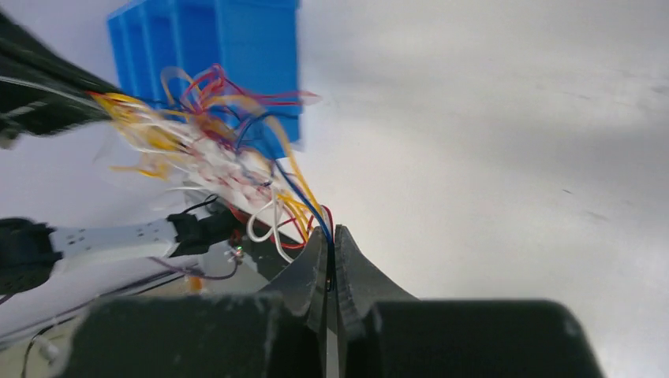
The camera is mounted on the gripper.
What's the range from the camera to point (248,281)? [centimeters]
79.2 centimeters

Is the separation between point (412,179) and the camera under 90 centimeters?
yes

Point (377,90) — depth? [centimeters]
37.8 centimeters

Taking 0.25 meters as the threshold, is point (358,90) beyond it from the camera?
yes

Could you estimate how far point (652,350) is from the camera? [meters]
0.245 meters

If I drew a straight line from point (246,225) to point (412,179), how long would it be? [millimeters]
448 millimeters

